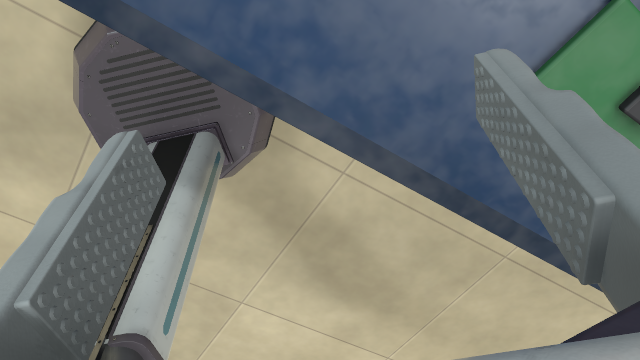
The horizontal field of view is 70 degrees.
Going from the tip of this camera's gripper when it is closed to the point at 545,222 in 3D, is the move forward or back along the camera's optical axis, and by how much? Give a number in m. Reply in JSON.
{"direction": "back", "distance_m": 0.044}

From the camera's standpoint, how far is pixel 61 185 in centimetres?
161.9

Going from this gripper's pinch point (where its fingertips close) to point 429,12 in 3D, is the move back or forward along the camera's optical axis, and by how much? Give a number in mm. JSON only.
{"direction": "forward", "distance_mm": 322}

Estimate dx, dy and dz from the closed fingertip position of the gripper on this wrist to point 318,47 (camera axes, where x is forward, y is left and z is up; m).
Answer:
(0.340, -0.002, 0.123)

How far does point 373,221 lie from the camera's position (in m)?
1.745

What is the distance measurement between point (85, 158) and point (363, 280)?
1.166 metres

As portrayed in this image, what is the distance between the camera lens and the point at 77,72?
1.147 meters

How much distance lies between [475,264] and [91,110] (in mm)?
1521

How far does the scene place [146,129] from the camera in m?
1.218

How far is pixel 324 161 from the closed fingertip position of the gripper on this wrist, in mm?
1441

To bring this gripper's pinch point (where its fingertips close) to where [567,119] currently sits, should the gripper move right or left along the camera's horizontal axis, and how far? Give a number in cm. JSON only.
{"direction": "right", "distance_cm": 5.6}

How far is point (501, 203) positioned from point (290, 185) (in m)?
1.087

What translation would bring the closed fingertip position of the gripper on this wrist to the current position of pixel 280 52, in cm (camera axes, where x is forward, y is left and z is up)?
(34.3, 3.8, 11.9)

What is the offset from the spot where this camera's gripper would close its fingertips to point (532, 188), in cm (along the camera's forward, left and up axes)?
(-4.0, -5.3, -2.0)

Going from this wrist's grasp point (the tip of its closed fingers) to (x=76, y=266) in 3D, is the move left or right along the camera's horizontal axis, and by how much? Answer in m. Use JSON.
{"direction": "left", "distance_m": 0.051}

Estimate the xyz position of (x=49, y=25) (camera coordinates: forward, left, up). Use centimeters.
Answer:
(130.3, 77.4, 44.2)

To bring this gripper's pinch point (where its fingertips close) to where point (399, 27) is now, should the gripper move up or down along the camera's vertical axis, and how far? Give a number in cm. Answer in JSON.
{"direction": "up", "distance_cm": 14.1}

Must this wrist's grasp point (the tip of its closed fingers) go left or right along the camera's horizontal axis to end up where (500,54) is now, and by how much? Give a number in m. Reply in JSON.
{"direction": "right", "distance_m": 0.054}

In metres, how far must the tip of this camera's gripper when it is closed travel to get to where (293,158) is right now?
1.434

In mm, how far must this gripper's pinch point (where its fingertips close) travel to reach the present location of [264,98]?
384
